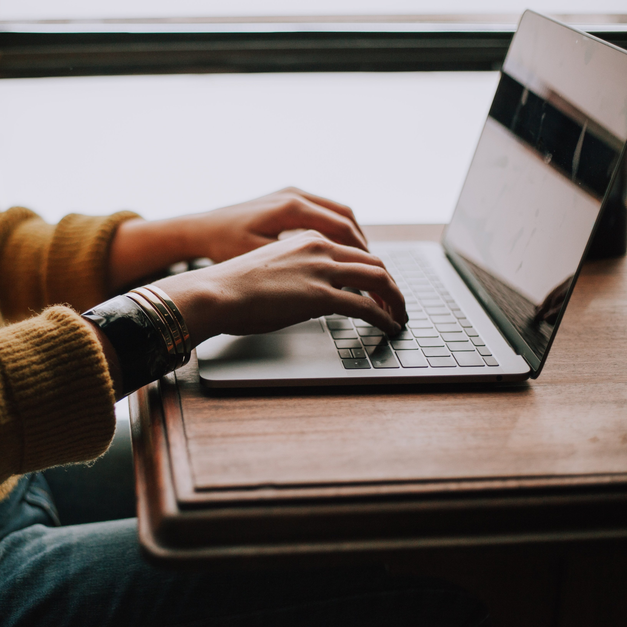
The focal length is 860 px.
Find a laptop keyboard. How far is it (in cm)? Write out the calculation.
Pixel: (422, 328)
Opposite edges: (329, 328), (472, 326)
Size in pixels = sqrt((472 - 329)**2 + (328 - 326)**2) = 143 px
True size ~ 9.9 cm
Depth = focal length * true size / size in pixels = 860 * 9.9 / 143 = 59.5 cm
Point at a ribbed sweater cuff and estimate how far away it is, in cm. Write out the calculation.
Pixel: (81, 259)
Opposite edges: (63, 301), (98, 217)
Size in pixels = sqrt((98 - 63)**2 + (301 - 217)**2) = 91 px
True size ~ 7.2 cm
Depth = focal length * true size / size in pixels = 860 * 7.2 / 91 = 68.0 cm
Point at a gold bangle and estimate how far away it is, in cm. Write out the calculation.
Pixel: (176, 317)
Opposite edges: (155, 285), (190, 356)
Size in pixels = sqrt((190 - 155)**2 + (356 - 285)**2) = 79 px
True size ~ 5.0 cm
Depth = focal length * true size / size in pixels = 860 * 5.0 / 79 = 54.4 cm
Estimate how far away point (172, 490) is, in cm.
45.5
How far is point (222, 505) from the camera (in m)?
0.45
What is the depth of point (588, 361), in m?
0.59
